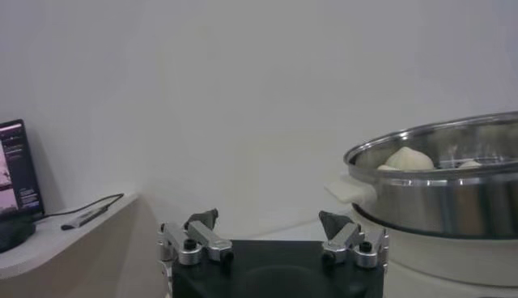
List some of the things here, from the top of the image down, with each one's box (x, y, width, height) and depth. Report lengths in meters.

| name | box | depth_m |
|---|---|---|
| silver metal steamer pot | [338, 112, 180, 128] | 0.250 |
| white steamed bun | [385, 147, 50, 24] | 0.446 |

